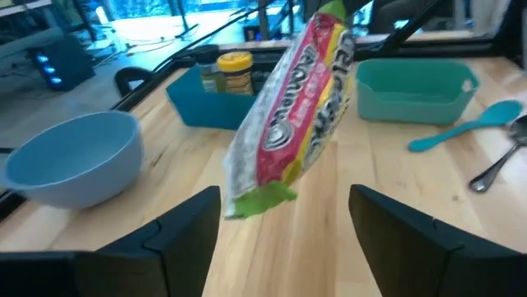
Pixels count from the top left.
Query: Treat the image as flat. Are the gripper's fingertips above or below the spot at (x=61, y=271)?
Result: In the image, the gripper's fingertips are above the spot at (x=61, y=271).
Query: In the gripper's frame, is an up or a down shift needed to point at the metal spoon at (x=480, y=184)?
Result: In the gripper frame, the vertical direction toward the metal spoon at (x=480, y=184) is down.
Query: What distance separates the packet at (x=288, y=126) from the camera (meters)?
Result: Seen from the camera, the packet at (x=288, y=126) lies at a depth of 0.139 m.
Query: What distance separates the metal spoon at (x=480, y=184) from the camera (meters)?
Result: Seen from the camera, the metal spoon at (x=480, y=184) lies at a depth of 0.286 m.
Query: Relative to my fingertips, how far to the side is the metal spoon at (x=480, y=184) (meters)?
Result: Seen from the wrist camera, the metal spoon at (x=480, y=184) is offset from the fingertips by 0.222 m to the right.
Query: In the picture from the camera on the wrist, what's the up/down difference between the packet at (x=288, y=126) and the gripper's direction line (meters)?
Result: To line the gripper up with the packet at (x=288, y=126) in its own frame, it must move 0.020 m up.
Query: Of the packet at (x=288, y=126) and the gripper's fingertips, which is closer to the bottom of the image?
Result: The gripper's fingertips are nearer the bottom of the image than the packet at (x=288, y=126).
